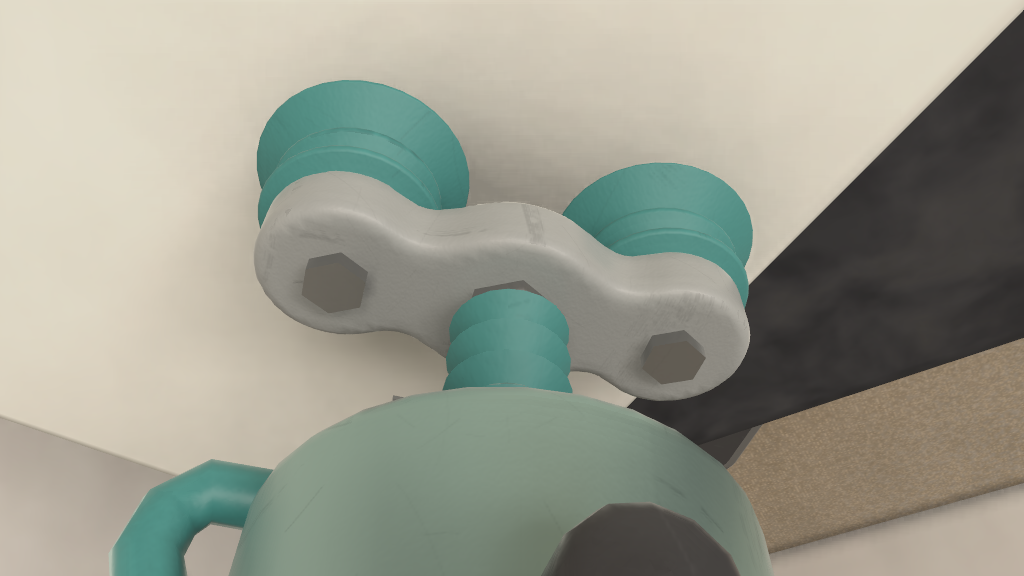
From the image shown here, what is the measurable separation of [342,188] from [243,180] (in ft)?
0.103

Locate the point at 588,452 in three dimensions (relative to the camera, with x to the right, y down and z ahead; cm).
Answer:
(0.6, 1.3, 6.5)

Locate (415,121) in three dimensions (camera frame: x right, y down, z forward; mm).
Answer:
(-14, -24, 121)

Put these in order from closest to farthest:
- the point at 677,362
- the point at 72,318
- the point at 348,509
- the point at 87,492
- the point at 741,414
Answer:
the point at 348,509 → the point at 677,362 → the point at 72,318 → the point at 741,414 → the point at 87,492

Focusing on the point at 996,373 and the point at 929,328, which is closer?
the point at 929,328

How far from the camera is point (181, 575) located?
73 mm

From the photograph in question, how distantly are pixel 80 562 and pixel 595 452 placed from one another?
41.50 inches

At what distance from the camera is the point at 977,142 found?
1.090 feet

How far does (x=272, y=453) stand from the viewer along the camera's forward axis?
6.80 inches

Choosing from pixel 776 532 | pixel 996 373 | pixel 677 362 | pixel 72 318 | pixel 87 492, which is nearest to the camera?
pixel 677 362

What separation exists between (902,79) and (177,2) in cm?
10.1

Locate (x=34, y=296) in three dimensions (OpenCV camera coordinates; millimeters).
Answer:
(-84, 2, 147)

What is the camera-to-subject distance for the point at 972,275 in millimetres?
375

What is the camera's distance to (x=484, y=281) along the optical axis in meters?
0.111

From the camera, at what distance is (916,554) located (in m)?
1.660

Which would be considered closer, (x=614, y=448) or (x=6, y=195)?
(x=614, y=448)

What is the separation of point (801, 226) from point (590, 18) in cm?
5.0

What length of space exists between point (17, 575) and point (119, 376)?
89.0 centimetres

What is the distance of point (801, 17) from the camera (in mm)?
113

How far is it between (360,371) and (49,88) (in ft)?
0.227

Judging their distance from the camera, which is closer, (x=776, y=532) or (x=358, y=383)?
(x=358, y=383)

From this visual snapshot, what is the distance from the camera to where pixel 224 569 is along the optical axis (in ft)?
3.719

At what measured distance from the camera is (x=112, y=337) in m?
0.153
